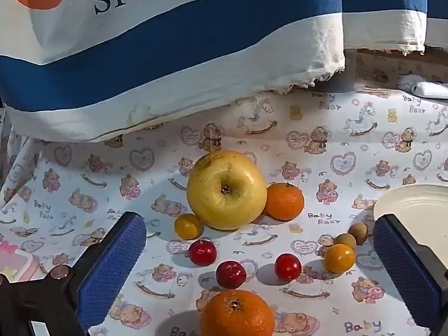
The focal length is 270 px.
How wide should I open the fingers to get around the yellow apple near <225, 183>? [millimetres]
It measures about 81 millimetres.

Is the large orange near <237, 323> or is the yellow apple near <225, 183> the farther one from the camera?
It's the yellow apple.

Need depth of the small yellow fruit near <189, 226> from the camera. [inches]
About 10.4 inches.

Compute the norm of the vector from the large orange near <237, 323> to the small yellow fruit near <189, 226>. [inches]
Straight line: 5.6 inches.

